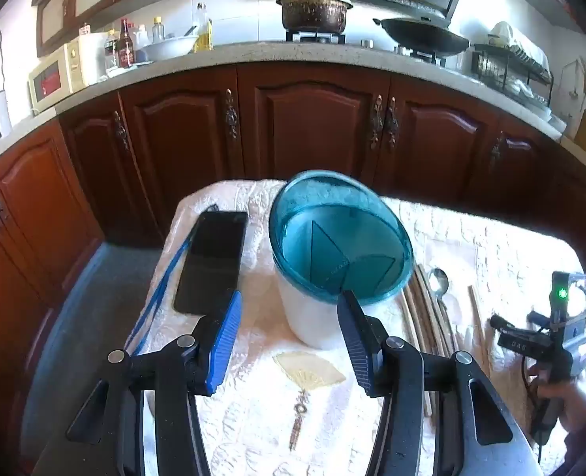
what is distance of the surface at (x=116, y=340) to the camera
Reply in plain English.

68.6 centimetres from the camera.

Compare the depth of the surface at (x=322, y=39) and the surface at (x=165, y=227). Which is farther? Reply in plain English.

The surface at (x=165, y=227), I'd say.

Less than 11 centimetres between the lens and the surface at (x=297, y=333)? True or false?

false

